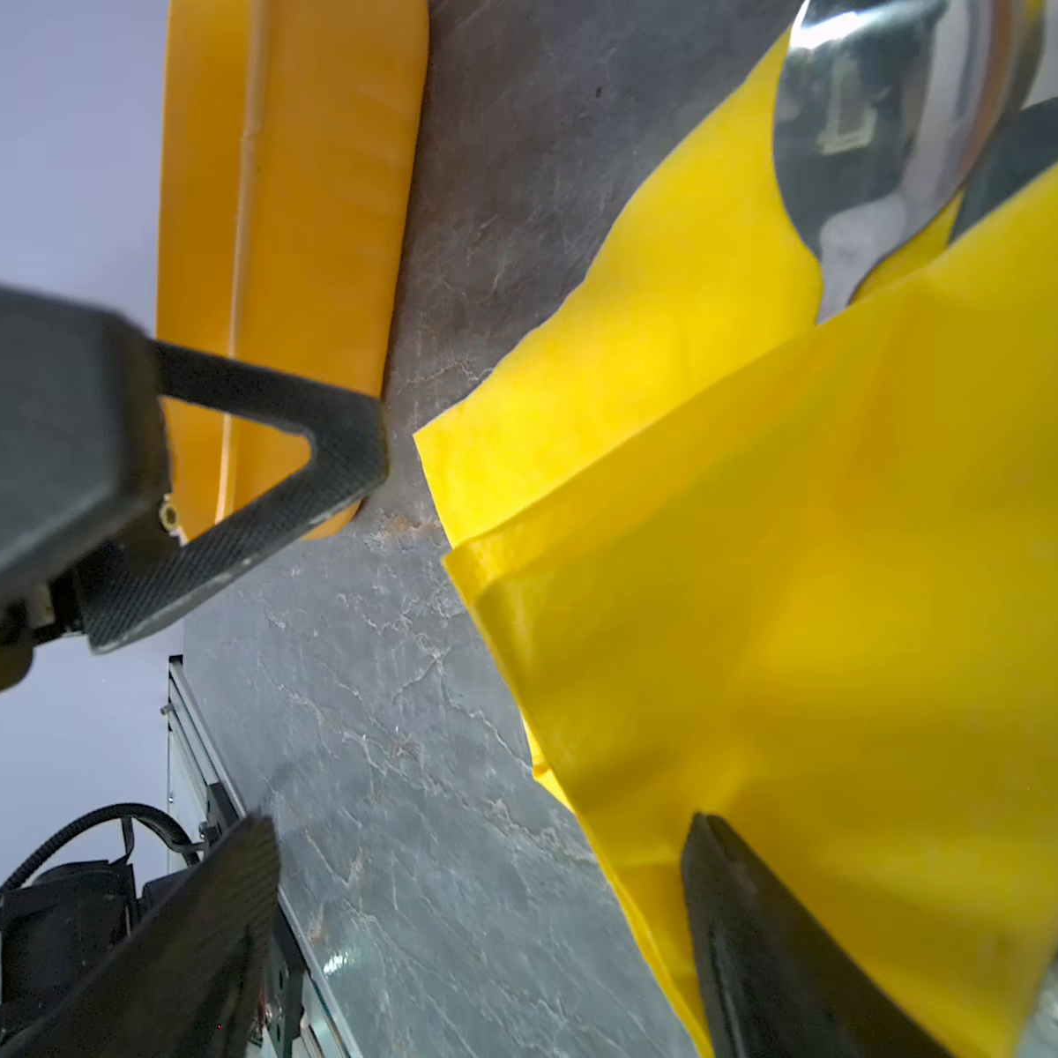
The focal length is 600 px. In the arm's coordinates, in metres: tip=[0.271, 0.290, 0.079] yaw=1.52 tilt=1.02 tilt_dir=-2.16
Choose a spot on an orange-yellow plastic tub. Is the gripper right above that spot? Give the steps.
Orange-yellow plastic tub: at (300, 228)
Where the gripper would land: (710, 746)
Error right in the image ≈ -0.120 m
Error up in the image ≈ 0.138 m
Image right, in the arm's axes = (cos(yaw), sin(yaw)) = (cos(1.52), sin(1.52)) = (0.051, 0.999)
Image up, in the arm's axes = (-sin(yaw), cos(yaw)) = (-0.999, 0.051)
Move = error right × image right + error up × image up = -0.120 × (0.051, 0.999) + 0.138 × (-0.999, 0.051) = (-0.144, -0.113) m
Goal = tip + move = (0.271, 0.290) + (-0.144, -0.113) = (0.127, 0.177) m
Length of the move = √((-0.144)² + (-0.113)²) = 0.183 m
Lined up (within 0.02 m)? 0.183 ≥ 0.02, so no
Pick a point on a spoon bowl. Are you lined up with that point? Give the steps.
Spoon bowl: at (888, 137)
Where the gripper would land: (710, 746)
Error right in the image ≈ 0.039 m
Error up in the image ≈ 0.105 m
Image right, in the arm's axes = (cos(yaw), sin(yaw)) = (cos(1.52), sin(1.52)) = (0.051, 0.999)
Image up, in the arm's axes = (-sin(yaw), cos(yaw)) = (-0.999, 0.051)
Move = error right × image right + error up × image up = 0.039 × (0.051, 0.999) + 0.105 × (-0.999, 0.051) = (-0.103, 0.044) m
Goal = tip + move = (0.271, 0.290) + (-0.103, 0.044) = (0.168, 0.334) m
Length of the move = √((-0.103)² + 0.044²) = 0.112 m
Lined up (within 0.02 m)? 0.112 ≥ 0.02, so no
